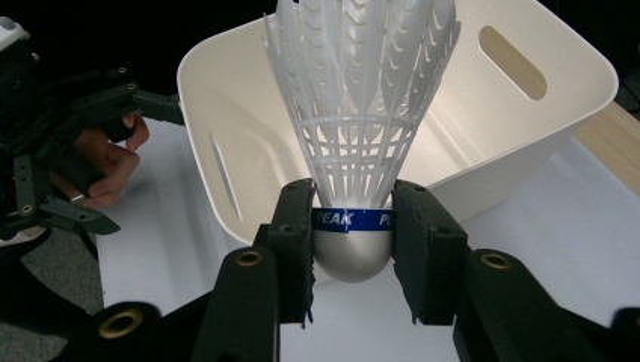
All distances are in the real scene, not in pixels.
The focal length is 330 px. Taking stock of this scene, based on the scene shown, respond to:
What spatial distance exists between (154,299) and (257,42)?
24.9cm

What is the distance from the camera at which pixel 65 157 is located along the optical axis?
257 mm

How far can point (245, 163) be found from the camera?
0.324m

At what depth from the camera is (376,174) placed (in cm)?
7.8

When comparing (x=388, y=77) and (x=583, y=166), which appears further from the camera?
(x=583, y=166)

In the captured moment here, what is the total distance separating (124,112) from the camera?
0.862 ft

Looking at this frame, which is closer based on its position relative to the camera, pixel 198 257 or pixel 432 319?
pixel 432 319

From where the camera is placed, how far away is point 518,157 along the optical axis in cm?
19.8

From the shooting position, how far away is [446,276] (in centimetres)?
7.1

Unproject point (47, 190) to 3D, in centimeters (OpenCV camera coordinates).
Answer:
(-17.9, 0.7, 21.4)

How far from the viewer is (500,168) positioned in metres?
0.200

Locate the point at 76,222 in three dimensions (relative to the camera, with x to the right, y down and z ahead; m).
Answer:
(-0.148, 0.025, 0.198)

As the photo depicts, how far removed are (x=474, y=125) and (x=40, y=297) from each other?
57.0 cm

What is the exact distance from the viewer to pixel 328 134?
0.076m

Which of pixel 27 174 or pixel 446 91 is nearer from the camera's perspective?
pixel 27 174

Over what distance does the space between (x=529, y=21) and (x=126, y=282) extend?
0.415 meters
